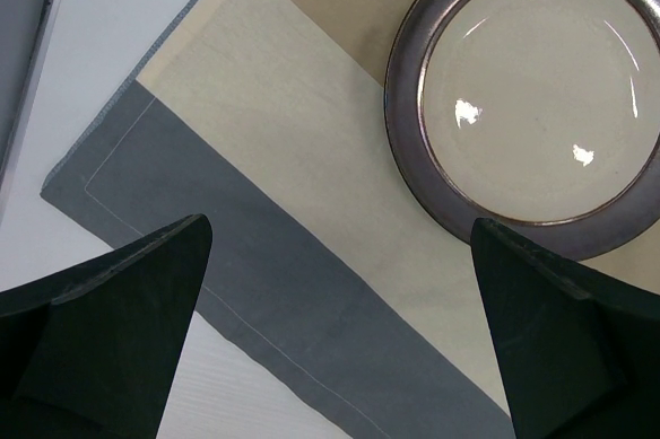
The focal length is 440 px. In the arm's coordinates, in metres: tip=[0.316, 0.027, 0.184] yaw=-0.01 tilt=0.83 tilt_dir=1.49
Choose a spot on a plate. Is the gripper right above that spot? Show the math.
Plate: pixel (550, 84)
Spot straight below the gripper: (330, 188)
Gap right in the picture: about 0.151 m
Gap up in the picture: about 0.073 m
Picture right, in the arm's axes = (cos(yaw), sin(yaw)) = (cos(-0.01), sin(-0.01)) = (1.000, -0.010)
Picture up, in the arm's axes = (-sin(yaw), cos(yaw)) = (0.010, 1.000)
Move = gap right * picture right + gap up * picture up = 0.151 * (1.000, -0.010) + 0.073 * (0.010, 1.000) = (0.152, 0.071) m
New position = tip + move = (0.316, 0.027) + (0.152, 0.071) = (0.468, 0.098) m
Distance to move = sqrt(0.152^2 + 0.071^2) = 0.168 m
Lined up (within 0.02 m)? 0.168 >= 0.02, so no
